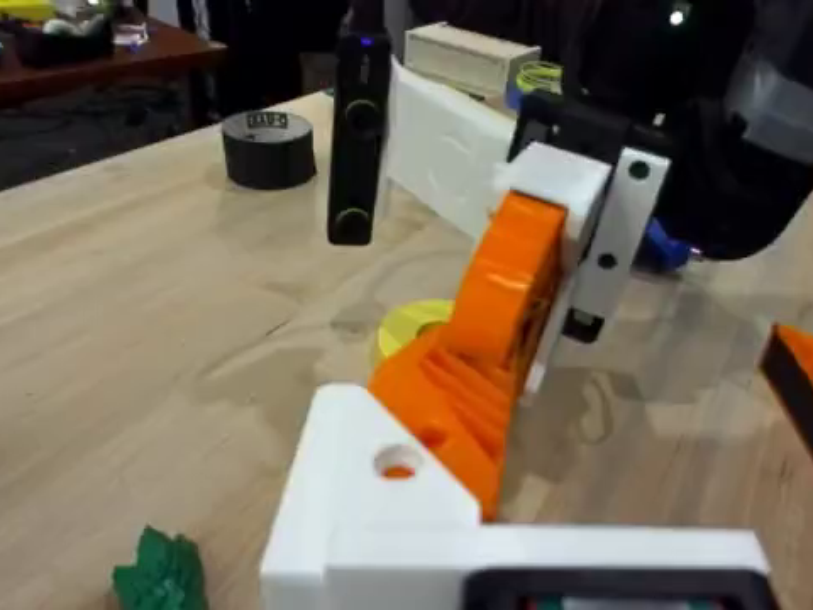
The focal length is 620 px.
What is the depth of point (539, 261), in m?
0.182
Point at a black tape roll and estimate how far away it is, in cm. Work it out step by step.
Position in the image: (266, 136)
Edge pixels: (226, 150), (312, 150)
Size in pixels = 312 − 226 = 86 px
Actual size ≈ 7.9 cm
Depth = focal length × actual size ÷ size in pixels = 620 × 7.9 ÷ 86 = 57.0 cm
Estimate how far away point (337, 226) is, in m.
0.370
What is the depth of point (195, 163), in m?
0.630
